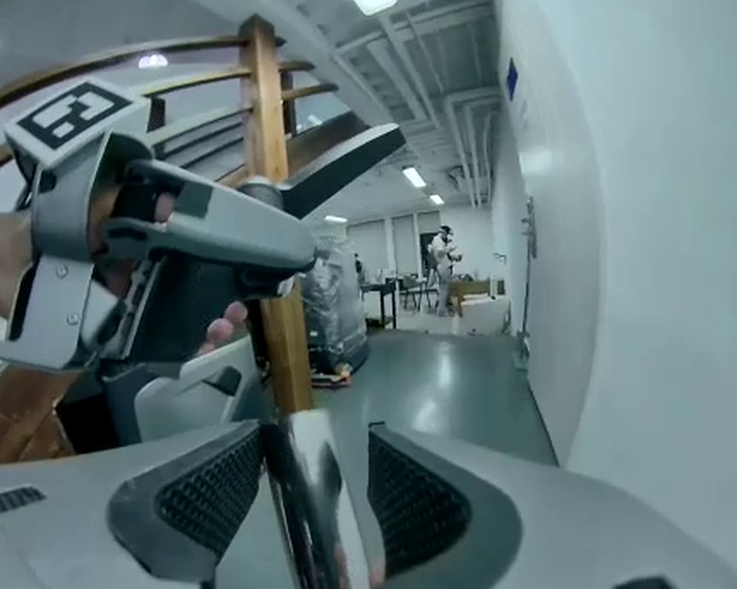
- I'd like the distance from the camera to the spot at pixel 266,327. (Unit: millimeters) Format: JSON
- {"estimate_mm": 1371}
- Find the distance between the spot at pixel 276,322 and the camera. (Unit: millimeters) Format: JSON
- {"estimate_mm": 1328}
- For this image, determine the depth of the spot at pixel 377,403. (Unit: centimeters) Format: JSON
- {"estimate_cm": 170.9}
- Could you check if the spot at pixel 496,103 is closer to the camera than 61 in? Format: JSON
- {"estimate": false}
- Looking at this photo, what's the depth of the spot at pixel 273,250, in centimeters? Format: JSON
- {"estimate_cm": 12.5}
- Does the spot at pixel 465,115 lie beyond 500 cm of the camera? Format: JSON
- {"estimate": false}
